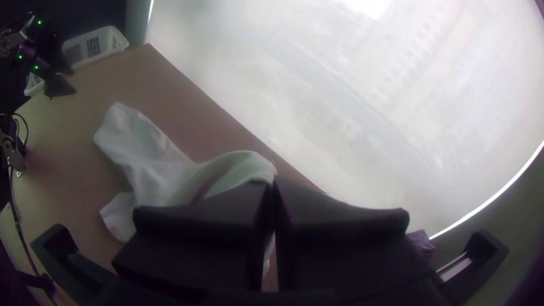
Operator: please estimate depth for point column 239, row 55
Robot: 73.8 centimetres from the camera.
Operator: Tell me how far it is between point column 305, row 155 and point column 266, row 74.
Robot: approx 35.1 centimetres
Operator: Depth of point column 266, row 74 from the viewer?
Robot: Approximately 72.5 centimetres.
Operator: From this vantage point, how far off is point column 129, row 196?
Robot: That's 31.7 centimetres.
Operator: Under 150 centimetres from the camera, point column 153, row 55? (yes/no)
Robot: yes
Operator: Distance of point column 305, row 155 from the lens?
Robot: 76.1 centimetres from the camera.
